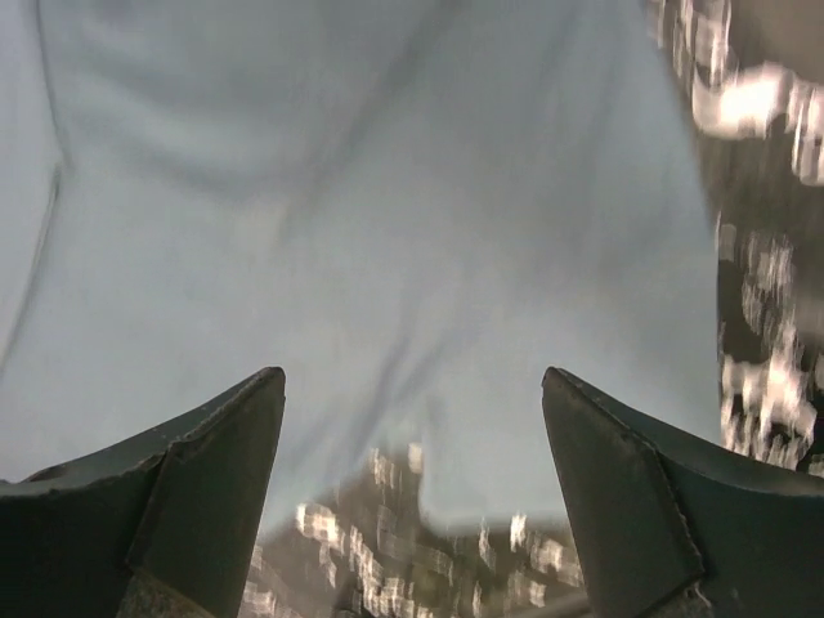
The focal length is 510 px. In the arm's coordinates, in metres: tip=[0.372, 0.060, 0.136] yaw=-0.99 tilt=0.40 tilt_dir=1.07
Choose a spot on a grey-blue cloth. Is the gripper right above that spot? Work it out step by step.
Grey-blue cloth: pixel (413, 205)
Where the gripper would land: (460, 231)
Gap right in the picture ≈ -0.024 m
Gap up in the picture ≈ 0.013 m
Picture right, in the arm's axes = (cos(yaw), sin(yaw)) = (cos(-0.99), sin(-0.99)) = (0.549, -0.836)
Picture up, in the arm's axes = (-sin(yaw), cos(yaw)) = (0.836, 0.549)
Move = gap right × picture right + gap up × picture up = -0.024 × (0.549, -0.836) + 0.013 × (0.836, 0.549) = (-0.002, 0.027) m
Goal = tip + move = (0.372, 0.060) + (-0.002, 0.027) = (0.370, 0.087) m
Length of the move = √((-0.002)² + 0.027²) = 0.027 m
Lined up (within 0.02 m)? 0.027 ≥ 0.02, so no
